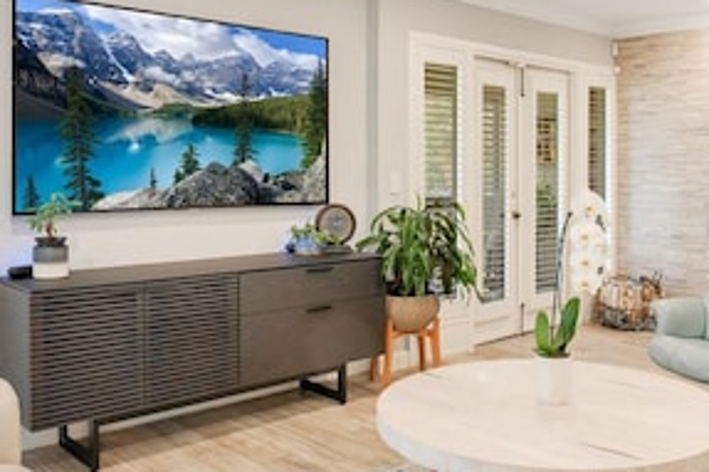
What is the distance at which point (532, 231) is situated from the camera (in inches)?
228

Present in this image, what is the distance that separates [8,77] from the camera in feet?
11.8

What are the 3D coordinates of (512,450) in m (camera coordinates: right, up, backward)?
(0.45, -0.60, -2.24)

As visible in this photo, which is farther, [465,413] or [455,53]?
[455,53]

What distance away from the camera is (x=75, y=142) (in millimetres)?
3756

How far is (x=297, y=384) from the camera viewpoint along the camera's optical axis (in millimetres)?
4581

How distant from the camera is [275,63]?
4.35 metres

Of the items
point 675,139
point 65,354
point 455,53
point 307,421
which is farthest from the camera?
point 675,139

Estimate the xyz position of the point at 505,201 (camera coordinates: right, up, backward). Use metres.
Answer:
(1.10, 0.26, -5.62)

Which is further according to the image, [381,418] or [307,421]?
[307,421]

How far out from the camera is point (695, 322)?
3791mm

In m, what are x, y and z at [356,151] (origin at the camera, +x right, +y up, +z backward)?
(0.03, 0.52, -4.78)

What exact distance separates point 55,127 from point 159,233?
71 centimetres

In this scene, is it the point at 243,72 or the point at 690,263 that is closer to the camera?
the point at 243,72

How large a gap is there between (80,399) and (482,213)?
2.98 metres

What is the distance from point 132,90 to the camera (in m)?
3.87

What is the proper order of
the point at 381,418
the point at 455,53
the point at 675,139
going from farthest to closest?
the point at 675,139 → the point at 455,53 → the point at 381,418

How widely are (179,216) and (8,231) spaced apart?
785 millimetres

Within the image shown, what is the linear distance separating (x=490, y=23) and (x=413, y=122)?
106 cm

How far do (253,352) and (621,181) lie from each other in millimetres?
3844

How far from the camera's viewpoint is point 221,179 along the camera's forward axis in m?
4.22

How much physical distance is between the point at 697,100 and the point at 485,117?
184cm

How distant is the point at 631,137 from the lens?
20.8 ft
